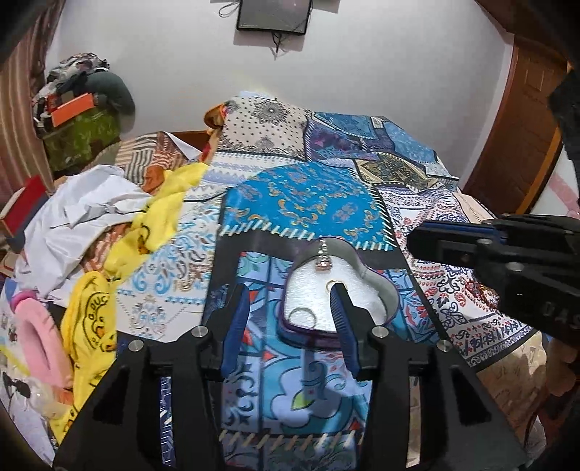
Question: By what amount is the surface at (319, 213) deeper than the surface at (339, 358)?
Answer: Approximately 5.2 inches

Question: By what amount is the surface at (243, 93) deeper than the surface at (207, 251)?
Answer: Approximately 15.6 inches

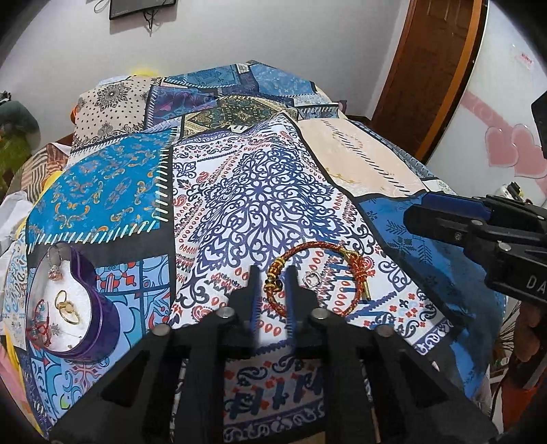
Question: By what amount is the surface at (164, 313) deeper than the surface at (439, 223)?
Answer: Approximately 1.3 inches

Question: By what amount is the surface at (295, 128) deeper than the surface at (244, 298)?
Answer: Approximately 6.1 inches

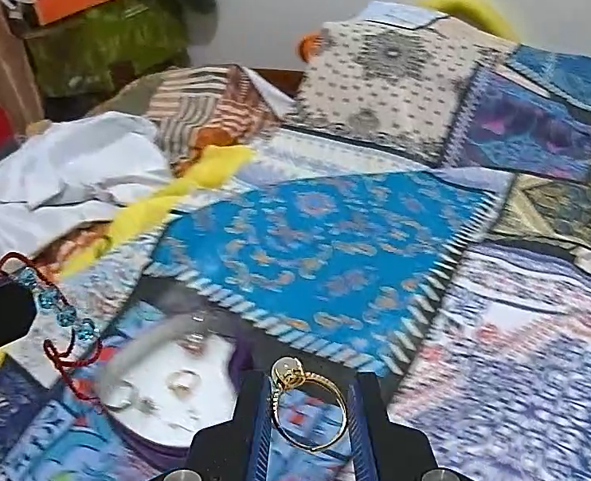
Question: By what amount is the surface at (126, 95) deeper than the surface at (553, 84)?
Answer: Approximately 20.6 inches

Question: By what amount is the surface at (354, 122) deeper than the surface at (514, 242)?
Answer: Approximately 10.2 inches

